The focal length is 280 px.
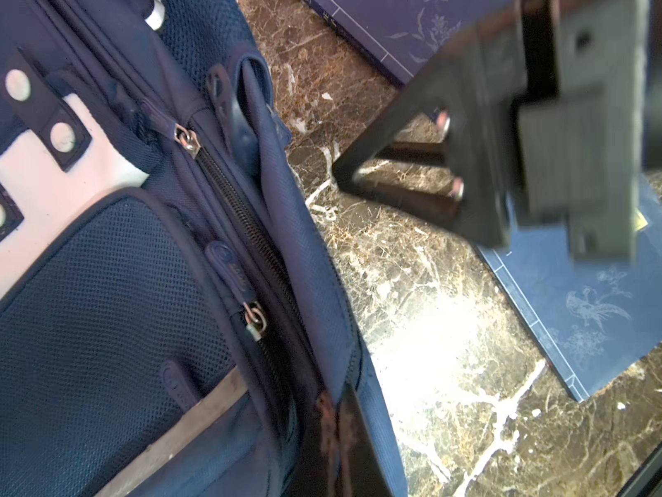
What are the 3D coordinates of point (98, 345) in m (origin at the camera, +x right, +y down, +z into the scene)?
(-0.127, 0.049, 0.156)

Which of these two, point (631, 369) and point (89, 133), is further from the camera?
point (631, 369)

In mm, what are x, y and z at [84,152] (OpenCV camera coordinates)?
(-130, -48, 149)

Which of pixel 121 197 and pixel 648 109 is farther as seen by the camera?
pixel 121 197

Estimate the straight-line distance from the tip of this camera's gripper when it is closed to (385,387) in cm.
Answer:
14.3

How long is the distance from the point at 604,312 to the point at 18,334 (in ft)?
1.307

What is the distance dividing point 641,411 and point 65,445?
16.19 inches

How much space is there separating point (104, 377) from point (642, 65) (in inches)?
9.58

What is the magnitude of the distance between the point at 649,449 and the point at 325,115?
0.370 metres

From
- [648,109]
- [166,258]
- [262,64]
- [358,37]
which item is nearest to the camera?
[648,109]

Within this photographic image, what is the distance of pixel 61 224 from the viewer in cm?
15.6

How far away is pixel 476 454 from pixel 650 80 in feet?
0.823

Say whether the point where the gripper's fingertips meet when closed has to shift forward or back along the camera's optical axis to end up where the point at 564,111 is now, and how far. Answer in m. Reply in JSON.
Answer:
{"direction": "back", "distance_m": 0.022}

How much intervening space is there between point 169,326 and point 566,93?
181 millimetres

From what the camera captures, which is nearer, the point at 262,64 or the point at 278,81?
the point at 262,64

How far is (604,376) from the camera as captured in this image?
0.219m

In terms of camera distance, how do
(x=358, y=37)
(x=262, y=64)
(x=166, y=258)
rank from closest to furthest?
(x=262, y=64) → (x=166, y=258) → (x=358, y=37)

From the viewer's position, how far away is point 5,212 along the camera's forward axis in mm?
159

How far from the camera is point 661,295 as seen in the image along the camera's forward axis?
216 mm

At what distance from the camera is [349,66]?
0.223 meters

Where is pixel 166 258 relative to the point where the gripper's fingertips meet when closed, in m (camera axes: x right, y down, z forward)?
(-0.085, -0.044, 0.046)

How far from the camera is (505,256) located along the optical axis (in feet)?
0.716

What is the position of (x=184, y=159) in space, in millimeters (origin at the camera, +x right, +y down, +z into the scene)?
(-72, -41, 137)

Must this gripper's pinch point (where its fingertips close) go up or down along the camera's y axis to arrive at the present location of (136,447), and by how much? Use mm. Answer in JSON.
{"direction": "down", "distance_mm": 51}

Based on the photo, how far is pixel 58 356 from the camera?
0.523 ft

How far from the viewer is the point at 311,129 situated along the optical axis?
221mm

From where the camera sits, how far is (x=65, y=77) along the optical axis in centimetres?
14.7
